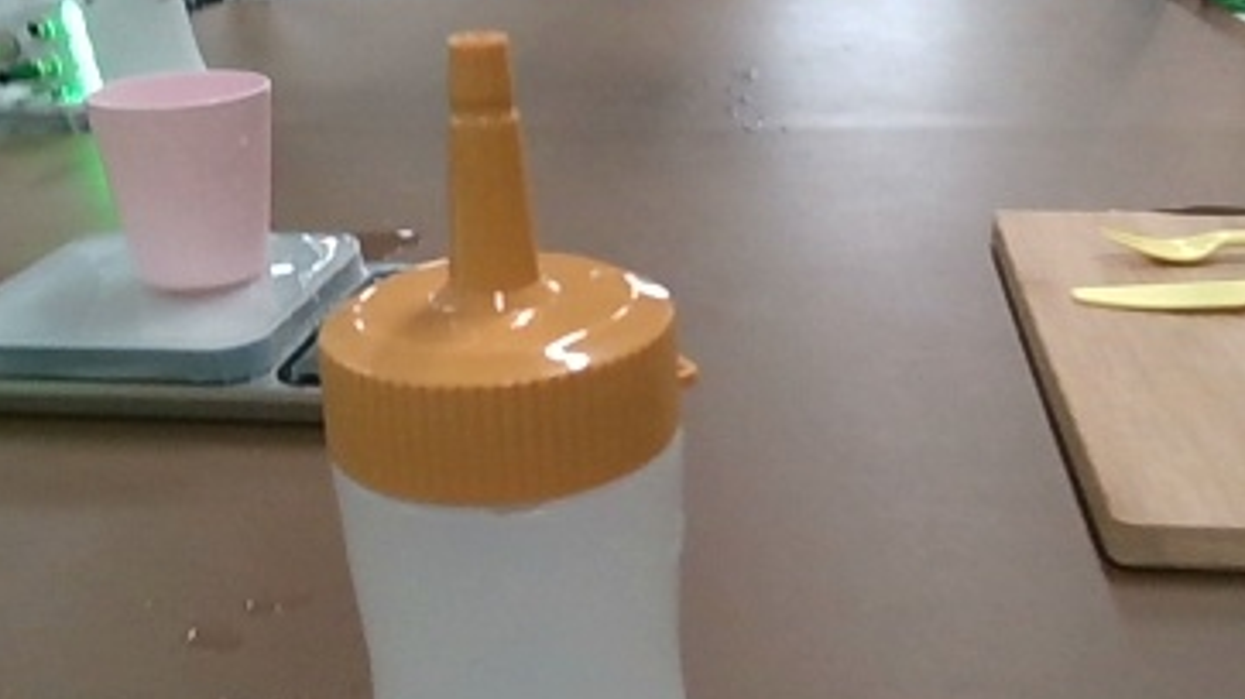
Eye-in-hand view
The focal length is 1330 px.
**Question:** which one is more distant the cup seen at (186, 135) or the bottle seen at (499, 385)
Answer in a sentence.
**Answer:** The cup is further away.

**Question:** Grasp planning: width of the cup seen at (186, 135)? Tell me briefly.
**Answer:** Around 6.3 cm, I'd say.

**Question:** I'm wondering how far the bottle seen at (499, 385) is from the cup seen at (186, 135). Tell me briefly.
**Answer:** Best guess: 40.1 cm.

